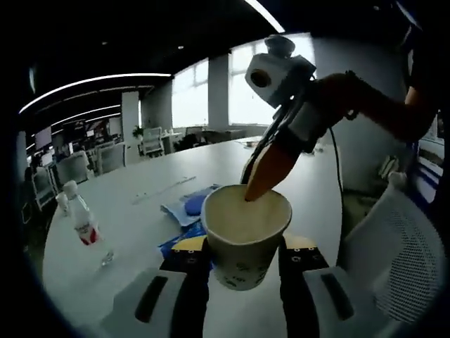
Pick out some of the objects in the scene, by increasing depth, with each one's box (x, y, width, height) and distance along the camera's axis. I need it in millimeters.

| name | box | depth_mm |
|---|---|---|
| blue round object | [184, 195, 22, 21] | 385 |
| white mesh chair | [142, 127, 22, 29] | 2816 |
| green potted plant | [132, 125, 11, 17] | 2822 |
| white mesh chair | [185, 126, 18, 9] | 2911 |

